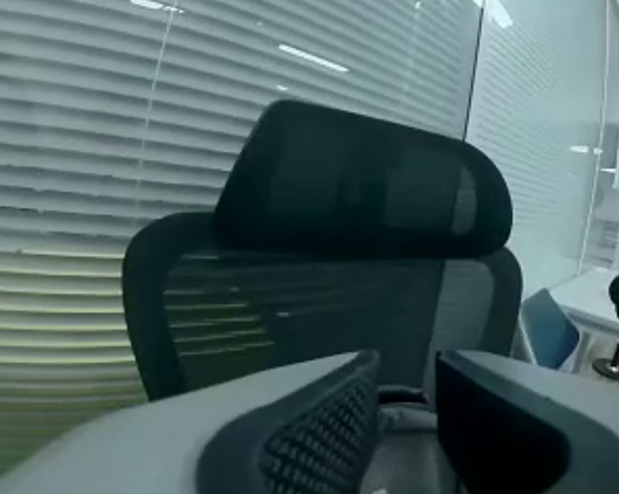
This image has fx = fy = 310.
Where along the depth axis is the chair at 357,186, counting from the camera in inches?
About 13.7 inches from the camera.
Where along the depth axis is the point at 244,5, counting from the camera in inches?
About 13.5 inches from the camera.
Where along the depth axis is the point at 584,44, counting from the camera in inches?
About 30.3 inches from the camera.
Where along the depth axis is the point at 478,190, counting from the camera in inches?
About 14.3 inches from the camera.
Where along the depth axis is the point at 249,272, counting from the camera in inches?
About 14.4 inches from the camera.
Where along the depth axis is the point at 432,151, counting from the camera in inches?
About 15.0 inches from the camera.
